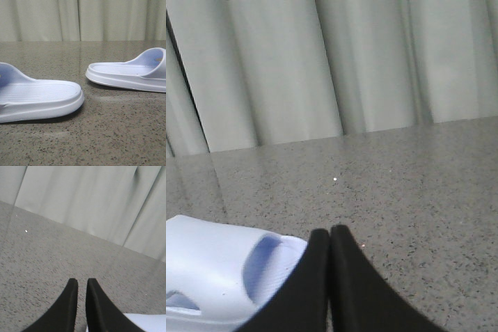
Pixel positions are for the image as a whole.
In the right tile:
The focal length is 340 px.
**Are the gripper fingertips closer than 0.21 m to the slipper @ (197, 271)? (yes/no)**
Yes.

